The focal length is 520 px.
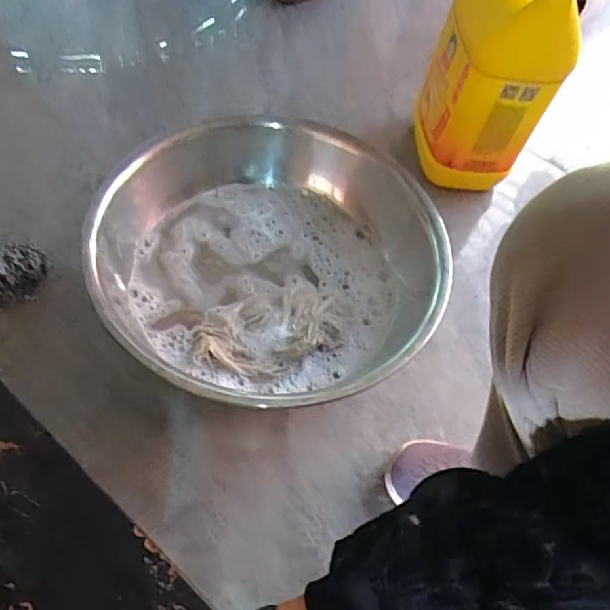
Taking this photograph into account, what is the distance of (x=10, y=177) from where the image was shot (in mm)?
694

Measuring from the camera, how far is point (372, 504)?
531 mm

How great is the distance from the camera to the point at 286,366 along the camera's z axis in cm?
57.3

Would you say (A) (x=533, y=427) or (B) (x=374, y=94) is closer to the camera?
(A) (x=533, y=427)

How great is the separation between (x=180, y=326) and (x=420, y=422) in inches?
11.53

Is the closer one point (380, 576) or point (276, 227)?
point (380, 576)

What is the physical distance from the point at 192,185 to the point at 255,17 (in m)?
0.49

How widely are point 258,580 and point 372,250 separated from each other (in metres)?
0.41

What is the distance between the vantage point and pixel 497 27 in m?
0.66

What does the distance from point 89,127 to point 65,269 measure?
0.26m

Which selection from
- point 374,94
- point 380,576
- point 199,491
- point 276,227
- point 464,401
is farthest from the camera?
point 374,94

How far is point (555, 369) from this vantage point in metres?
0.27

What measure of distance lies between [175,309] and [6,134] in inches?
15.21

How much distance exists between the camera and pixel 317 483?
21.20 inches

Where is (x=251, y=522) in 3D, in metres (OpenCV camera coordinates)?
(-0.053, 0.215, 0.510)

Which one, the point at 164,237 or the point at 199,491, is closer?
the point at 199,491

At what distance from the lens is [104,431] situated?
540 millimetres

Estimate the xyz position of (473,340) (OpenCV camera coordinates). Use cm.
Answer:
(21.1, 4.4, 66.7)

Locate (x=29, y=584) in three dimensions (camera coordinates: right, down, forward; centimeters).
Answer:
(-25.1, 25.5, 45.7)

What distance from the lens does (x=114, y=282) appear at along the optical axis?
0.60 meters

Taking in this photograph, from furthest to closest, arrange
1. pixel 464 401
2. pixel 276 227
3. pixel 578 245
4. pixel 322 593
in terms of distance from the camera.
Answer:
pixel 276 227 > pixel 464 401 > pixel 322 593 > pixel 578 245

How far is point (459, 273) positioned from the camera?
0.73 m

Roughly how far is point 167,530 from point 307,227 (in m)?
0.40
